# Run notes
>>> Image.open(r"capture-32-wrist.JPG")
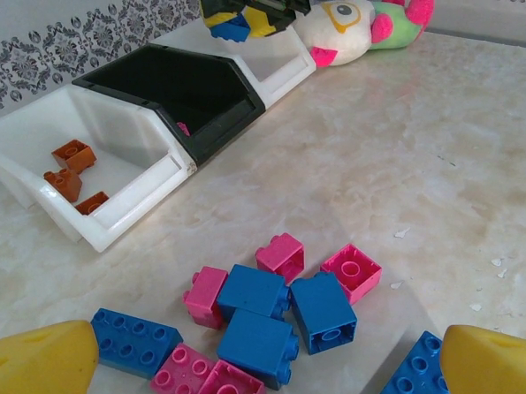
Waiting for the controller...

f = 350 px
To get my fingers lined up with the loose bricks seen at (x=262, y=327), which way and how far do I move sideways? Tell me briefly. It's 0.003 metres to the left.
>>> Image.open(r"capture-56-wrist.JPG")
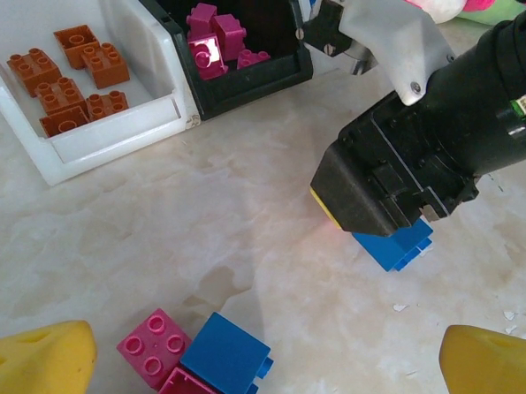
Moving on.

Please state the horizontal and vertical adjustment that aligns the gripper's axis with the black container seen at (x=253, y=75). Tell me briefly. Approximately 0.012 metres to the left and 0.049 metres up.
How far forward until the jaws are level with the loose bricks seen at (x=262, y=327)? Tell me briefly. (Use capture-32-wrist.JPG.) 0.094 metres.
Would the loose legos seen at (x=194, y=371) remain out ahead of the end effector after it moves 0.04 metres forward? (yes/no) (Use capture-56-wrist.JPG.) yes
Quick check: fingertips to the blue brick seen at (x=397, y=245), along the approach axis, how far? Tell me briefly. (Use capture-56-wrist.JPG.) 0.132 metres.
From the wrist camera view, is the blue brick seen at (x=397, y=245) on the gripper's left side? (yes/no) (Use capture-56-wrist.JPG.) no
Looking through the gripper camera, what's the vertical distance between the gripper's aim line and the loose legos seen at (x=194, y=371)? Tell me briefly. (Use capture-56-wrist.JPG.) I'd say 0.080 metres down.
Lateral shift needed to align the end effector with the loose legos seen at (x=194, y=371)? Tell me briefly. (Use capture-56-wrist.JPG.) Best guess: 0.037 metres to the left.
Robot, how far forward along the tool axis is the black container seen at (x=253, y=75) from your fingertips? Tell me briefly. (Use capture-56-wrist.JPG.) Roughly 0.250 metres ahead of the tips.
